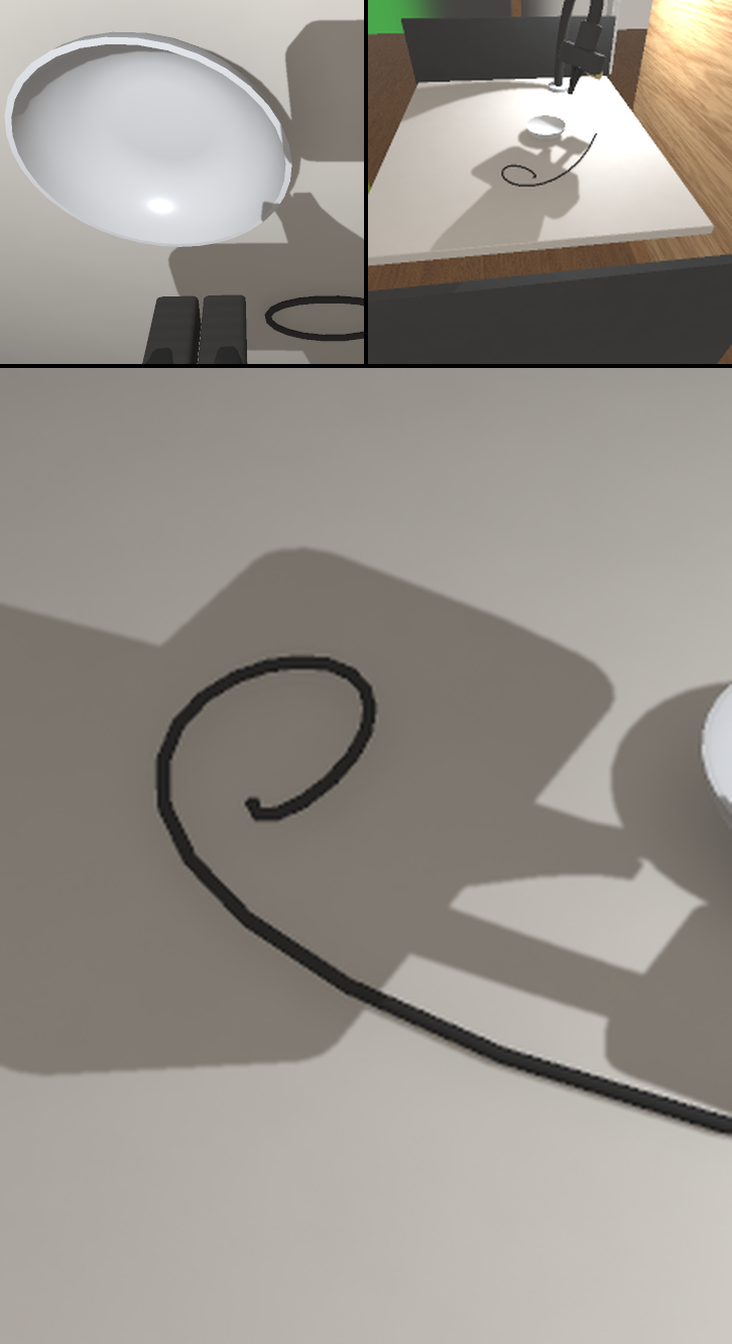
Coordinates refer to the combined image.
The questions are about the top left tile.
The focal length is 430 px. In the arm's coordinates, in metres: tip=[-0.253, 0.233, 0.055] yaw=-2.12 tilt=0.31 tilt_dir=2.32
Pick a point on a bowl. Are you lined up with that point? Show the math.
Bowl: pixel (148, 139)
Where the gripper would land: (245, 10)
Gap right in the picture: about -0.057 m
Gap up in the picture: about -0.076 m
Picture right, in the arm's axes = (cos(yaw), sin(yaw)) = (cos(-2.12), sin(-2.12)) = (-0.522, -0.853)
Picture up, in the arm's axes = (-sin(yaw), cos(yaw)) = (0.853, -0.522)
Move = gap right * picture right + gap up * picture up = -0.057 * (-0.522, -0.853) + (-0.076) * (0.853, -0.522) = (-0.035, 0.088) m
New position = tip + move = (-0.253, 0.233) + (-0.035, 0.088) = (-0.288, 0.321) m
Length of the move = sqrt((-0.035)^2 + 0.088^2) = 0.095 m
Lined up (within 0.02 m)? 0.095 >= 0.02, so no
